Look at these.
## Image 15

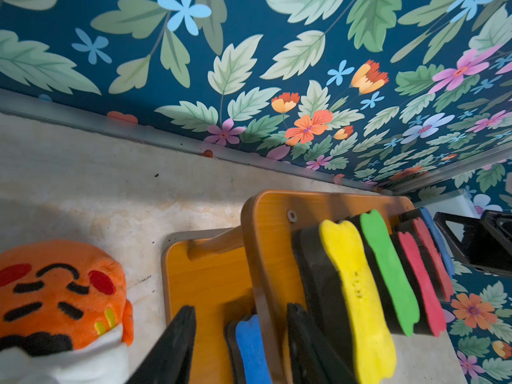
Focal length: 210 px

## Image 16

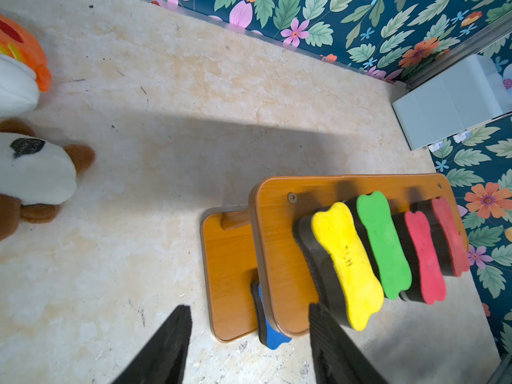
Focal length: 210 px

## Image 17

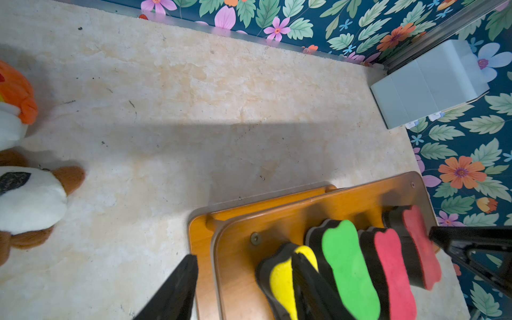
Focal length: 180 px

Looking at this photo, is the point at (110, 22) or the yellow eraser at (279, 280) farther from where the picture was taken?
point at (110, 22)
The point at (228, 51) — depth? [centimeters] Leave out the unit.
34.3
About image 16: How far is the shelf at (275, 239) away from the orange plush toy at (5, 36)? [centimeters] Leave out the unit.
26.9
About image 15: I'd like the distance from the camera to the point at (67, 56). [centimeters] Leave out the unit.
17.0
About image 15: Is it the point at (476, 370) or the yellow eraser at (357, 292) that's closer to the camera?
yellow eraser at (357, 292)
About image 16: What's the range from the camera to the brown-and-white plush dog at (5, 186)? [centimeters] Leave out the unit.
16.7
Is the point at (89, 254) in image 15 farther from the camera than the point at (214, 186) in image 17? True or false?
False.
